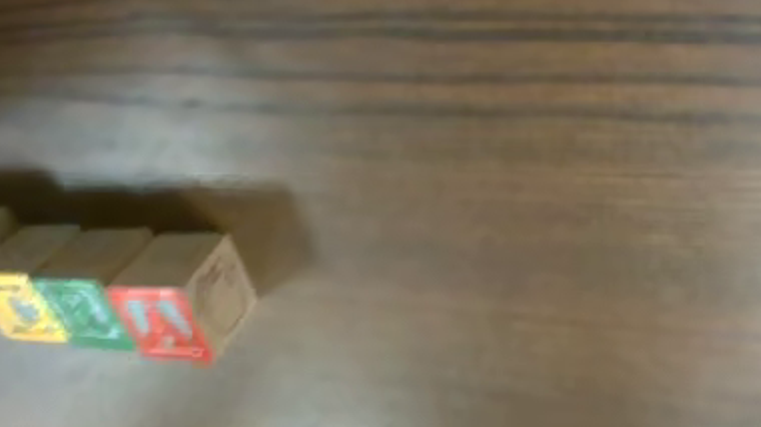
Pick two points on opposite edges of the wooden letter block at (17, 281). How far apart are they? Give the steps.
True span ≈ 4.0 cm
Edge pixels: (11, 338), (23, 229)
Span in pixels = √((23 − 11)² + (338 − 229)²) = 110 px
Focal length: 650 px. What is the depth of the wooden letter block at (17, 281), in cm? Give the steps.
Depth = focal length × true span ÷ span in pixels = 650 × 4.0 ÷ 110 = 23.6 cm
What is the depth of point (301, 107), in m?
0.180
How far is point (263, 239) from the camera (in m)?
0.216
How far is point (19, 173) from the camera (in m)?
0.226
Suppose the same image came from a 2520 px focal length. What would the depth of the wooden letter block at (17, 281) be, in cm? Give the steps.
Depth = focal length × true span ÷ span in pixels = 2520 × 4.0 ÷ 110 = 91.6 cm
